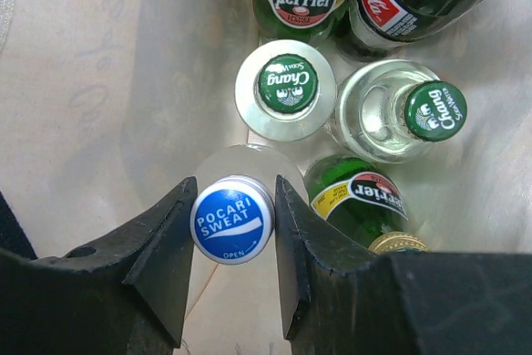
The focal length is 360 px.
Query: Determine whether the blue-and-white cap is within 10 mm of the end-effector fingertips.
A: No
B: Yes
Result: A: No
